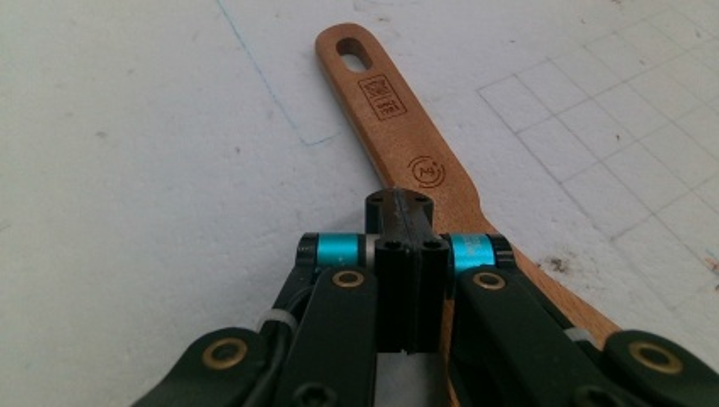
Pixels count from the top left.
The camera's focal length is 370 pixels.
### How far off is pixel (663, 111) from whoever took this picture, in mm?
The depth is 143 millimeters.

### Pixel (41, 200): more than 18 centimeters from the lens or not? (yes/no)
No.

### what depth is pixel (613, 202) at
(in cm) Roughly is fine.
12 centimeters from the camera.

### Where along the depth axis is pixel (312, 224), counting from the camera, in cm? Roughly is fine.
Pixel (312, 224) sits about 11 centimeters away.

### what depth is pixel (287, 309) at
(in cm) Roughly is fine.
Roughly 7 centimeters from the viewpoint.

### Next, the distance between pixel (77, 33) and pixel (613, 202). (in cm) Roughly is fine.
Straight line: 22 centimeters.

